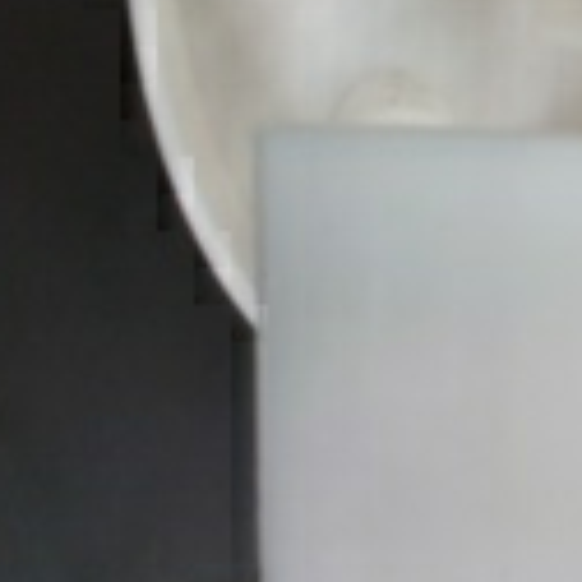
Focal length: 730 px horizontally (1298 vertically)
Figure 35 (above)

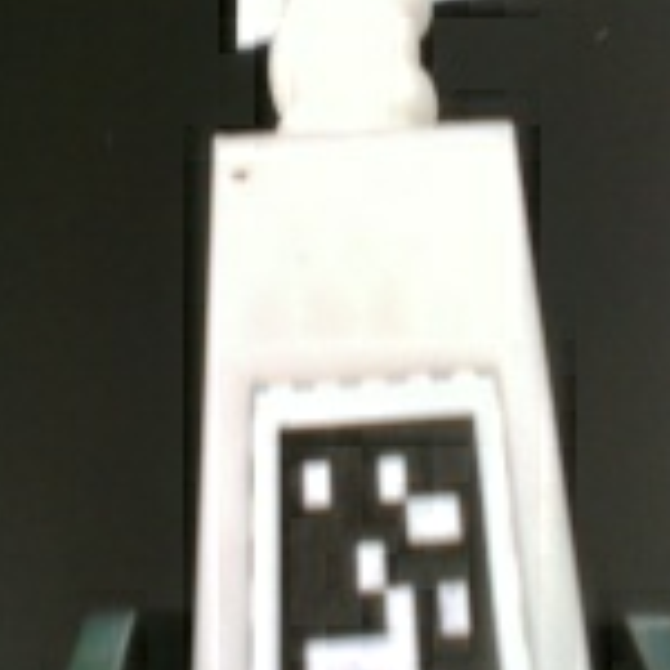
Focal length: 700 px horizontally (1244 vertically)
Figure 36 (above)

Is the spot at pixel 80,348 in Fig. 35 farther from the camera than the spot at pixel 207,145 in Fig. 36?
no
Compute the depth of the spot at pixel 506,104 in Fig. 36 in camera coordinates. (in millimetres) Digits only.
212
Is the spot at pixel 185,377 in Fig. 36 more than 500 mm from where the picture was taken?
no
